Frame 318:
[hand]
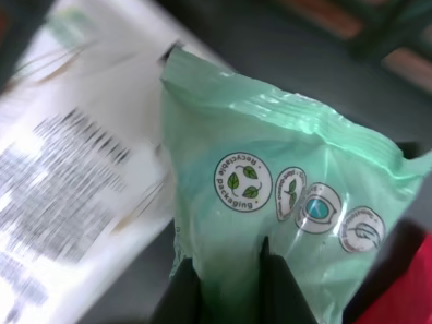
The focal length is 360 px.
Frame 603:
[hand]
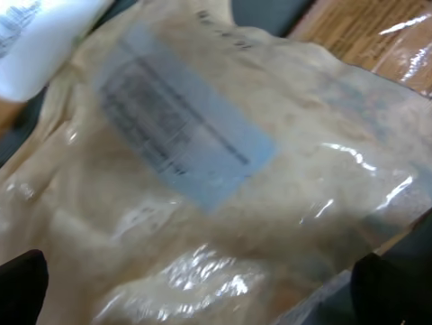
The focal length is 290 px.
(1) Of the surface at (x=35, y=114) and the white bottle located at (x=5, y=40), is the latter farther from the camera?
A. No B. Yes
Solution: A.
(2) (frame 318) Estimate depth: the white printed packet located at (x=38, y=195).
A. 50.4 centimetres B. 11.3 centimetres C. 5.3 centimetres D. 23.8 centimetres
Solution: B.
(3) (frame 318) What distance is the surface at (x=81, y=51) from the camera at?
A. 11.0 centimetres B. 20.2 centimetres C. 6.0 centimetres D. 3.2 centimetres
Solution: A.
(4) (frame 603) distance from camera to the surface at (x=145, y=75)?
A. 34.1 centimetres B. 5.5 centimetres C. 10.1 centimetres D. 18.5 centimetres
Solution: C.
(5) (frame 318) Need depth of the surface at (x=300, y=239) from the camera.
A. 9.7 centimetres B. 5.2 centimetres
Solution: A.
